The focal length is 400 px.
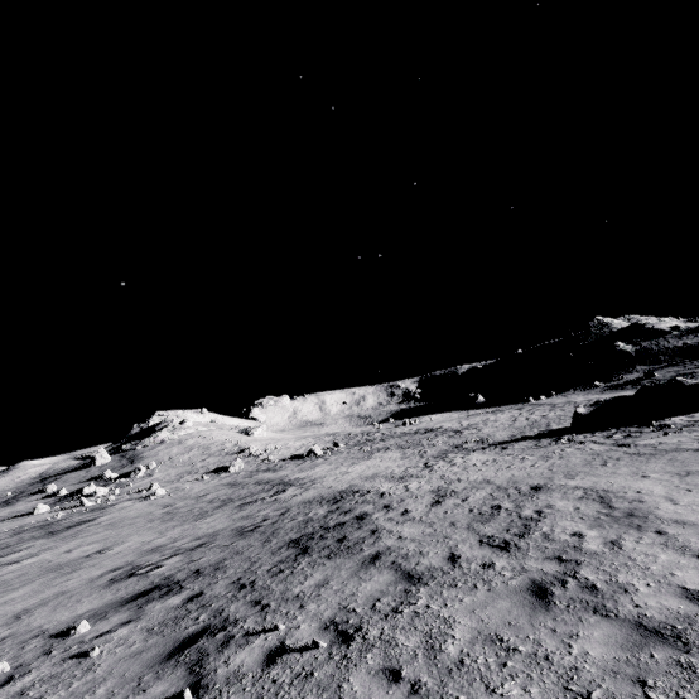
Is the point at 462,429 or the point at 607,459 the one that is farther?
the point at 462,429

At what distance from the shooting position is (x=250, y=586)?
30.3 feet

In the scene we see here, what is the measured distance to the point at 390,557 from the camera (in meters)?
9.41

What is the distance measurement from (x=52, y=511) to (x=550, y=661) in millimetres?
52506

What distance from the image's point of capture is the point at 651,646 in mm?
4616

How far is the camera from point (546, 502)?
1153 cm

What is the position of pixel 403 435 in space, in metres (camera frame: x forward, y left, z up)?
(56.60, -7.44, -12.19)

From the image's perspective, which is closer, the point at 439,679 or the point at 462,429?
the point at 439,679

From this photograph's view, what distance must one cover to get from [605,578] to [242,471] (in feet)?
158

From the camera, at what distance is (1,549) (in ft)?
74.7

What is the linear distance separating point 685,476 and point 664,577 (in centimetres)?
716

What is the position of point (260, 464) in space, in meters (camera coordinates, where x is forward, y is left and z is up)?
(53.32, 11.70, -15.31)

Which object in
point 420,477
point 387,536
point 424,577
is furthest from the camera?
point 420,477

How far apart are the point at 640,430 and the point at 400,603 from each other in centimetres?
2137

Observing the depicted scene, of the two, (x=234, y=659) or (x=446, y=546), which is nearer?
(x=234, y=659)

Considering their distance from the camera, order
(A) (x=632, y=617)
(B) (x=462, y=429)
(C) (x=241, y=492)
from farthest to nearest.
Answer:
(B) (x=462, y=429) → (C) (x=241, y=492) → (A) (x=632, y=617)

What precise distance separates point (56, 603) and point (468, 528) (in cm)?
1101

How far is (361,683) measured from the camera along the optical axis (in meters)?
4.97

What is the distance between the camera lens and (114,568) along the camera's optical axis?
1352cm

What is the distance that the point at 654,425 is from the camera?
76.1 feet

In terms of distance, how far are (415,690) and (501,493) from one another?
10.1 m

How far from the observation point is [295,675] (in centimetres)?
540

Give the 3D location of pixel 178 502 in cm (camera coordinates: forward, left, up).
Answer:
(3020, 1271, -1147)
